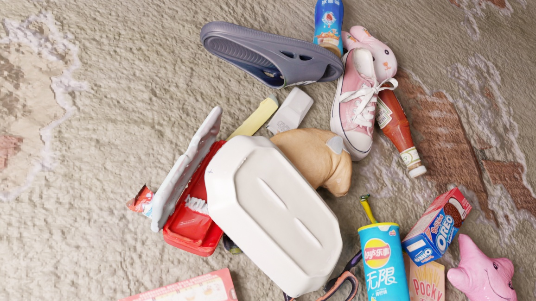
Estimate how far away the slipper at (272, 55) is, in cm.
77.3
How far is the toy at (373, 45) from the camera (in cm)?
95.1
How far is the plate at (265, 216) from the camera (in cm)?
61.4
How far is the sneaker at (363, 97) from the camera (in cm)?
83.6
